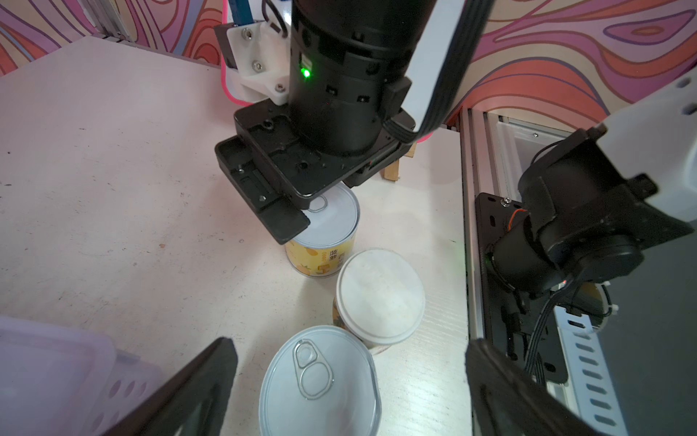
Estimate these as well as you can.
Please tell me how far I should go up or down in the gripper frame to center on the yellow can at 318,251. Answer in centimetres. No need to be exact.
3cm down
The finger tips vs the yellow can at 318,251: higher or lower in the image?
Lower
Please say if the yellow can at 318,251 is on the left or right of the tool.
Left
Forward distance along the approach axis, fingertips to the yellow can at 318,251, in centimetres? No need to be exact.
11cm
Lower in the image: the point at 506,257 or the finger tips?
The finger tips
